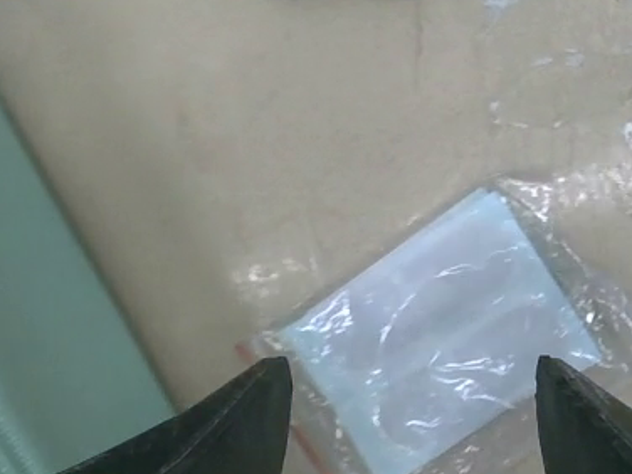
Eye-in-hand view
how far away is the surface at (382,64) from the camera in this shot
The surface at (382,64) sits about 23.2 centimeters away.
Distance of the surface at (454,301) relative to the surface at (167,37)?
14.1 centimeters
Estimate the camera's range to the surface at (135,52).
The surface at (135,52) sits about 26.0 centimeters away.
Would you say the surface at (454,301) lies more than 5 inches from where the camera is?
Yes.
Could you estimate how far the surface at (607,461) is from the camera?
The depth is 8.7 centimeters.
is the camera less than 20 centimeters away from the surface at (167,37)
No.
